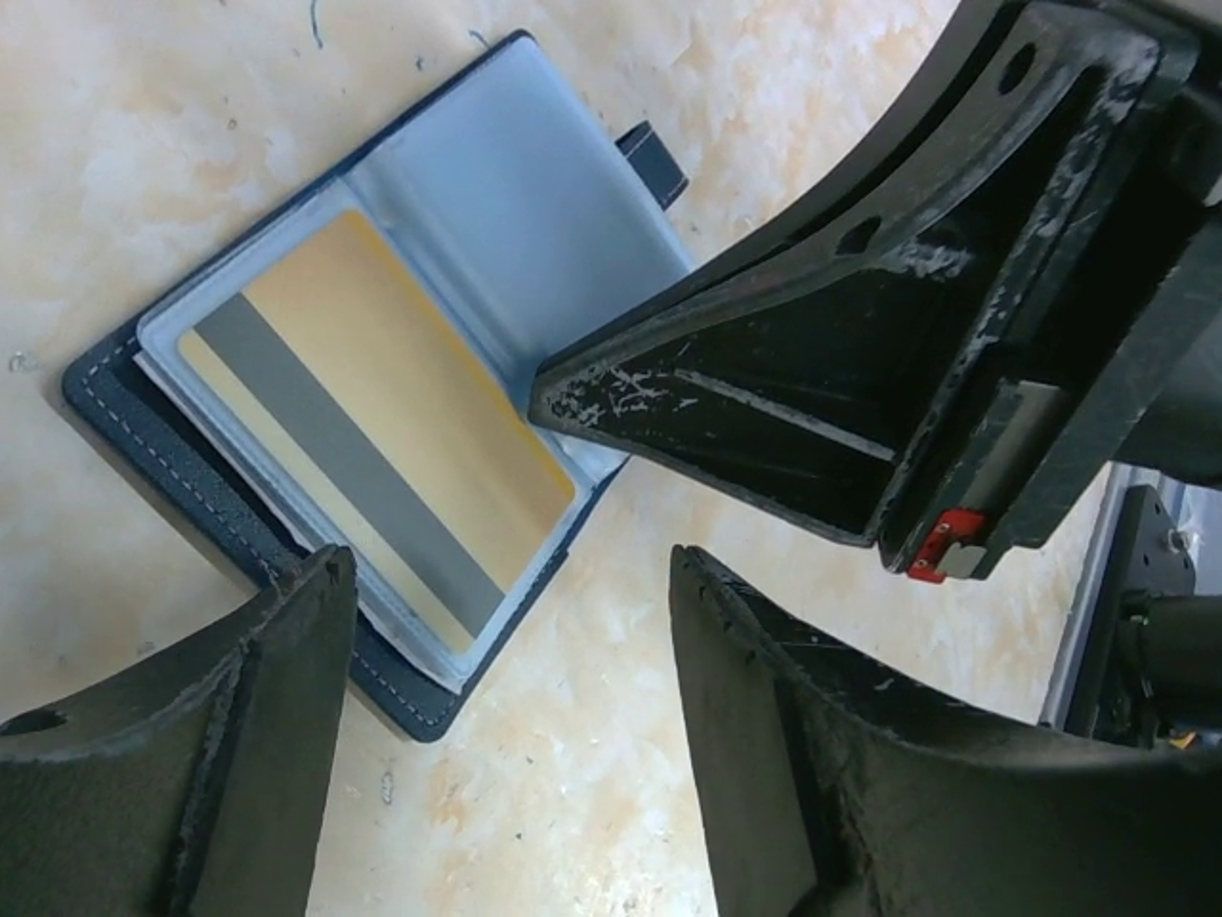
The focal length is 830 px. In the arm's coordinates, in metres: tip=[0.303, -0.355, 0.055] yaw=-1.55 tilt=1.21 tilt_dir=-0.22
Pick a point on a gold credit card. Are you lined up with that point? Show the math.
Gold credit card: pixel (331, 354)
Where the gripper would land if it went straight down: (431, 582)
Offset right in the image ≈ -0.026 m
Offset up in the image ≈ 0.044 m
Image right, in the arm's axes = (cos(yaw), sin(yaw)) = (cos(-1.55), sin(-1.55)) = (0.021, -1.000)
Image up, in the arm's axes = (-sin(yaw), cos(yaw)) = (1.000, 0.021)
Move = offset right × image right + offset up × image up = -0.026 × (0.021, -1.000) + 0.044 × (1.000, 0.021) = (0.043, 0.027) m
Target = tip + move = (0.303, -0.355) + (0.043, 0.027) = (0.346, -0.328) m
Distance to move = √(0.043² + 0.027²) = 0.051 m
Lined up (within 0.02 m)? 0.051 ≥ 0.02, so no
